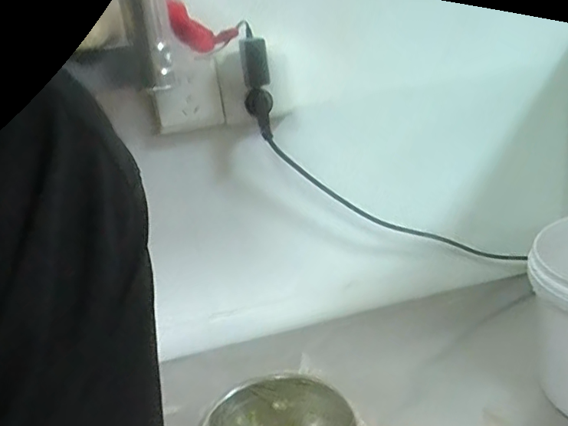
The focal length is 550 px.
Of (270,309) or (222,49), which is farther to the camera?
(270,309)

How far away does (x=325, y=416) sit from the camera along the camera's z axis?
0.625 m

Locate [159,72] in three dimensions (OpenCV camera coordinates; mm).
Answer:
(-108, -122, 474)

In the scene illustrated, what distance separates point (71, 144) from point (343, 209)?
611 millimetres

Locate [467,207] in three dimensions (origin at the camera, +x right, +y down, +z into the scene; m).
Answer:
(0.262, -0.008, 0.783)

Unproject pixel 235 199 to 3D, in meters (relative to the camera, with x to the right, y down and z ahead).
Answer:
(-0.069, -0.019, 0.786)

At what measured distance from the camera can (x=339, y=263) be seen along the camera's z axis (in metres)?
0.837

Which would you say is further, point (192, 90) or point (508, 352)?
point (508, 352)

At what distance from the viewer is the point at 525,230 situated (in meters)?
0.835

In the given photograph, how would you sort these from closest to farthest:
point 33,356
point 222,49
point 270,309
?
1. point 33,356
2. point 222,49
3. point 270,309

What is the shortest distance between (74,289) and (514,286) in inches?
33.70

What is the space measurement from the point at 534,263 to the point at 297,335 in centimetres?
36.6

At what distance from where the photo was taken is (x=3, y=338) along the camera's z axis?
0.560ft

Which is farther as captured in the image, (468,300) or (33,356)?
(468,300)

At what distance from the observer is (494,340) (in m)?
0.826

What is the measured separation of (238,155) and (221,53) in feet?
0.446

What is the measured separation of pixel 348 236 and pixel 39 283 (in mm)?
656

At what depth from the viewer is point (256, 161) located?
0.745m

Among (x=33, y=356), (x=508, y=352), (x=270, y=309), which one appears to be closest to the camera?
(x=33, y=356)

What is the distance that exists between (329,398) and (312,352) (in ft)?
0.592

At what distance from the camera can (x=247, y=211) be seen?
31.32 inches

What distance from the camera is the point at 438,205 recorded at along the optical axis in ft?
2.619

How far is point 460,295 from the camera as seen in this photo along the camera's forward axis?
2.979 feet
